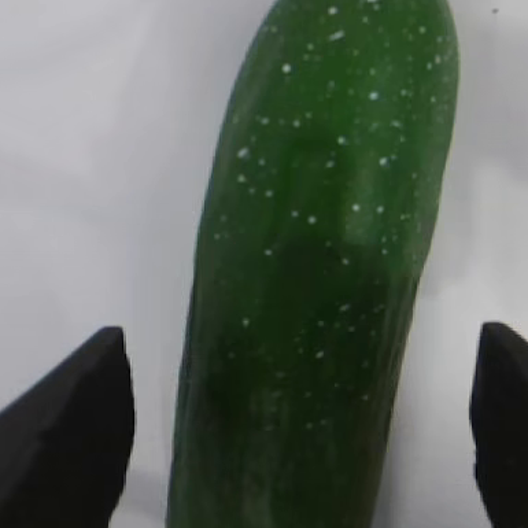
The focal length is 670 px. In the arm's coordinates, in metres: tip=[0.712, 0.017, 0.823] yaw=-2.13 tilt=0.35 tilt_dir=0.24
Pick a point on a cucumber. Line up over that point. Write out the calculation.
Cucumber: at (316, 270)
Going straight down, the gripper lands at: (298, 371)
Offset right in the image ≈ 0.003 m
Offset up in the image ≈ 0.020 m
Image right, in the arm's axes = (cos(yaw), sin(yaw)) = (cos(-2.13), sin(-2.13)) = (-0.531, -0.848)
Image up, in the arm's axes = (-sin(yaw), cos(yaw)) = (0.848, -0.531)
Move = offset right × image right + offset up × image up = 0.003 × (-0.531, -0.848) + 0.020 × (0.848, -0.531) = (0.015, -0.013) m
New position = tip + move = (0.712, 0.017) + (0.015, -0.013) = (0.727, 0.004) m
Length of the move = √(0.015² + (-0.013)²) = 0.01985 m
Already lined up (within 0.02 m)? 0.01985 < 0.02, so yes
